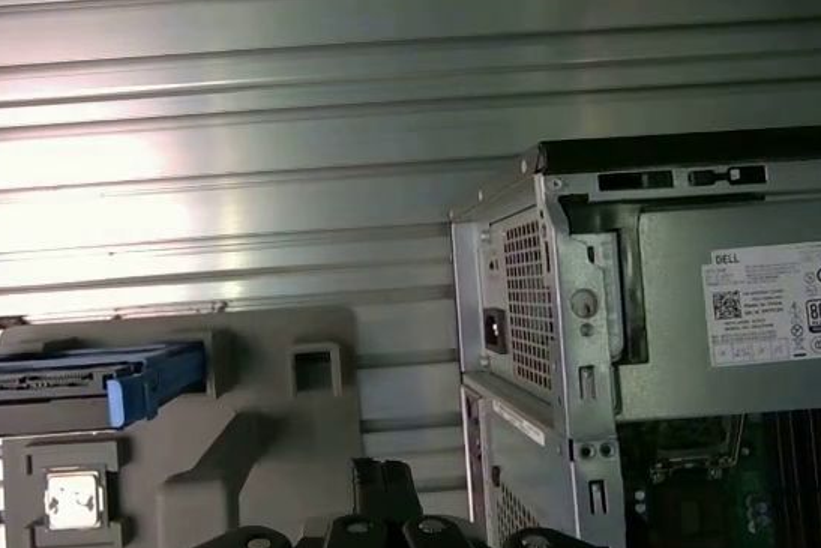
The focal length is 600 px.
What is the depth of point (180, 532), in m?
0.220
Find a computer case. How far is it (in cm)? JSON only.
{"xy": [571, 192], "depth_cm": 20.7}
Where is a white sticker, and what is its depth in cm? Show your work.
Pixel: (766, 305)
Endpoints: (762, 247), (771, 362)
Size in the image = √((771 - 762)² + (362 - 247)²) = 115 px
Physical size ≈ 4.2 cm
Depth = focal length · physical size / size in the image = 600 · 4.2 / 115 = 21.9 cm
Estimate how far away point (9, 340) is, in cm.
36.0
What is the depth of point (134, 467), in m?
0.356
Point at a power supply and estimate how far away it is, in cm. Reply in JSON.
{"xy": [721, 344], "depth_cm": 21.5}
